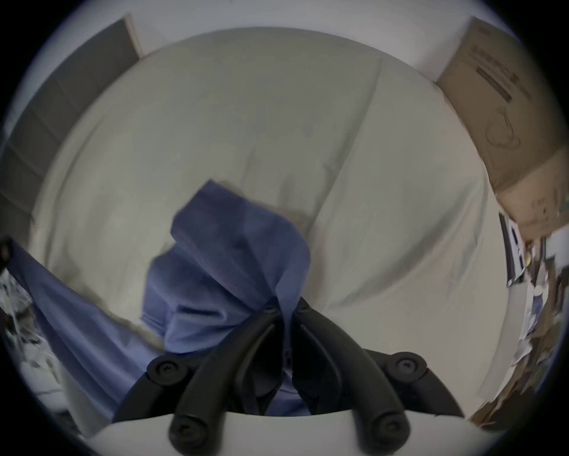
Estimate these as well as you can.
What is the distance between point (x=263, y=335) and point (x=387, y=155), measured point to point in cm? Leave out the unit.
18.7

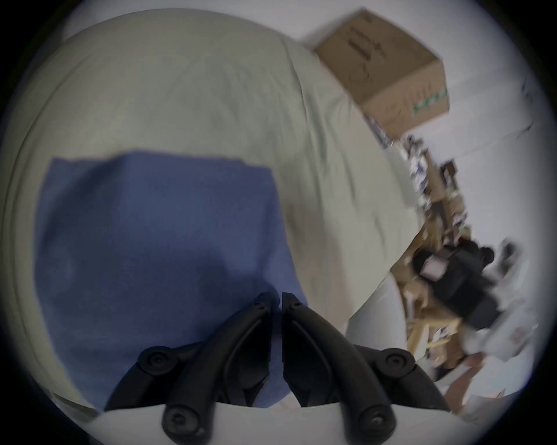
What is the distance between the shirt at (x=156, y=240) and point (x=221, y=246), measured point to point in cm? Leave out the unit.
4.9

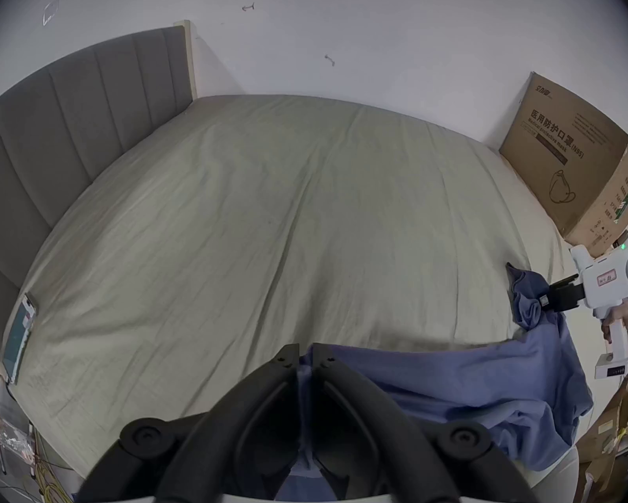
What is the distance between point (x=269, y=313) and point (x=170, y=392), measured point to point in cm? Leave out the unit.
14.5

